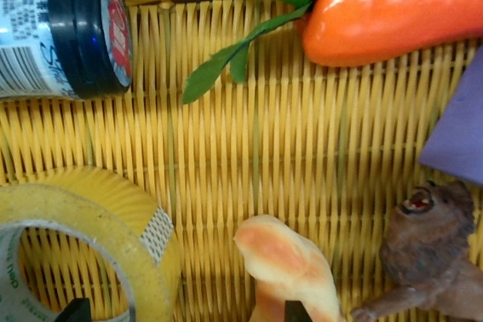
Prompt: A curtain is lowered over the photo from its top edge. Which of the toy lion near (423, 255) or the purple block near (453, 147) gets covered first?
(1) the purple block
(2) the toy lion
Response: 1

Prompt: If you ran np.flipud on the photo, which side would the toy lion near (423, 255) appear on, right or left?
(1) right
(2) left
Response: 1

